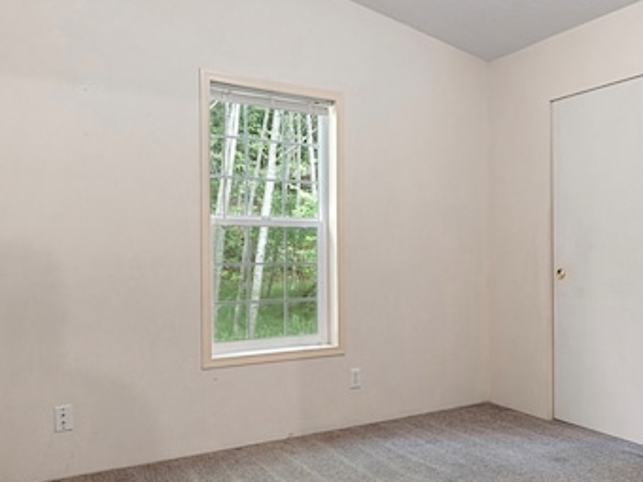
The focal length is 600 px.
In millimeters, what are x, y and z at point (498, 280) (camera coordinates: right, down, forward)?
(1295, 290, 4218)

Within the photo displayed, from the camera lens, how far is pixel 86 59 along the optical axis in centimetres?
317

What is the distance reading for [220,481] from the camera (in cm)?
290

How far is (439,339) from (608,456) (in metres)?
1.38

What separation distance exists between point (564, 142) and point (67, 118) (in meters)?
2.83

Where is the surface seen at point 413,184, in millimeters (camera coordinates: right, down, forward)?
(635, -382, 4036)

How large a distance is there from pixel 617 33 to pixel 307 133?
6.29 ft

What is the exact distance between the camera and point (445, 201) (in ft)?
13.6

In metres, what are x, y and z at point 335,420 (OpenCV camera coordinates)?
(0.10, 1.13, 3.70)

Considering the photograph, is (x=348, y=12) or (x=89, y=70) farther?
(x=348, y=12)

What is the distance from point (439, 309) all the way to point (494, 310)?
0.47 meters

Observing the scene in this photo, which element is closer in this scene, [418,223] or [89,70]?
[89,70]

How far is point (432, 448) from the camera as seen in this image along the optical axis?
327 cm

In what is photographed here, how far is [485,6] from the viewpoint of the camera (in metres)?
3.56

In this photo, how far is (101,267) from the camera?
3147 millimetres

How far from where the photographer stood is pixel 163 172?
3313 mm

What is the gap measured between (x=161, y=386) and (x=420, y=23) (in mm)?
2767

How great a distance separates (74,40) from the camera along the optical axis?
3154mm

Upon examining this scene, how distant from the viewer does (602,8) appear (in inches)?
131

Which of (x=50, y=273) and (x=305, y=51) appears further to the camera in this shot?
(x=305, y=51)

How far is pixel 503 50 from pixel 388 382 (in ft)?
7.92
